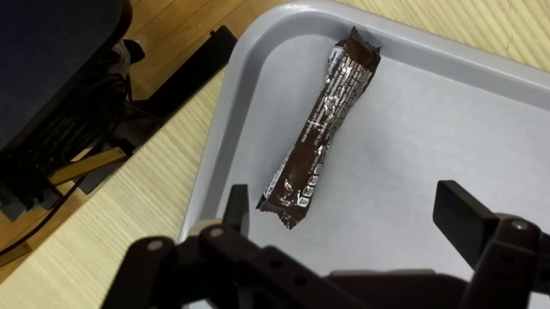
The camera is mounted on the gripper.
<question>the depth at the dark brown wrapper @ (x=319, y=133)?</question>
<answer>22 cm.</answer>
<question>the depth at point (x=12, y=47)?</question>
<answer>24 cm.</answer>
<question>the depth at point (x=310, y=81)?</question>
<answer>25 cm.</answer>
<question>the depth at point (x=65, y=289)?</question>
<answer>30 cm.</answer>
